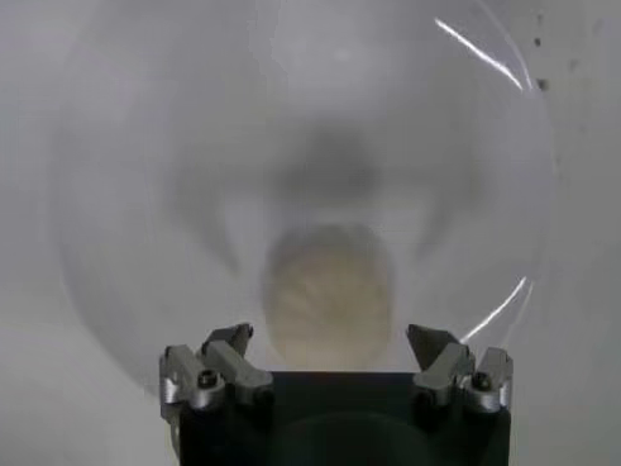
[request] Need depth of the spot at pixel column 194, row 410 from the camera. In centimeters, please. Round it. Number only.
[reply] 14
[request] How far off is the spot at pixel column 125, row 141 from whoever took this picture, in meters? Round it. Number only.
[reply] 0.25
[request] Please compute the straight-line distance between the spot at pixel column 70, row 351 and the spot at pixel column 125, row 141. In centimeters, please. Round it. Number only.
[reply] 14
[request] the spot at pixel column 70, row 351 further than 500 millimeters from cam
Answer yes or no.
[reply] No.
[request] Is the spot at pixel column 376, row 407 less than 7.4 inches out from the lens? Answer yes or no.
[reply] Yes.
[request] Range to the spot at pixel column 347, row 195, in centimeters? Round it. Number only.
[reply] 27
